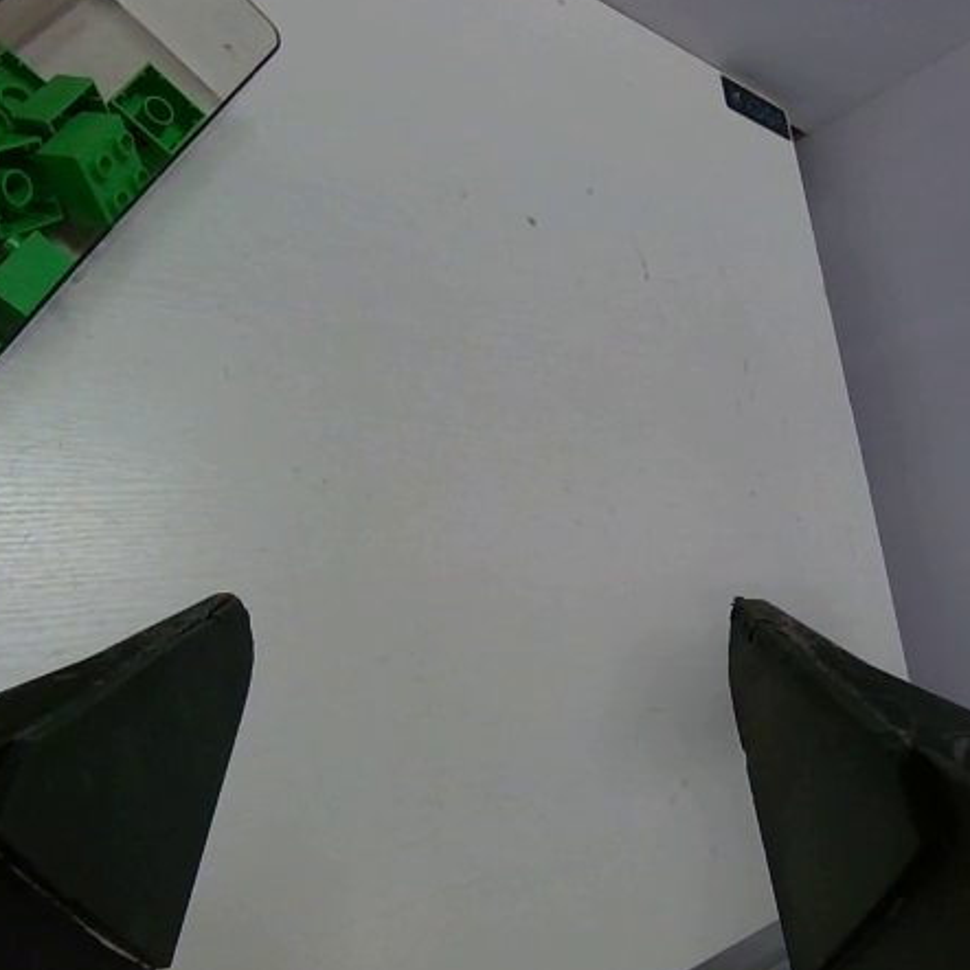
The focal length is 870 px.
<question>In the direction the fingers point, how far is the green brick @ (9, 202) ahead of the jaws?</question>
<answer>21.8 cm</answer>
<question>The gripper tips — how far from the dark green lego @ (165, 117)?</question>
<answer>34.7 cm</answer>
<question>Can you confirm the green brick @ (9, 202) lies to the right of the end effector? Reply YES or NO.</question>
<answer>NO</answer>
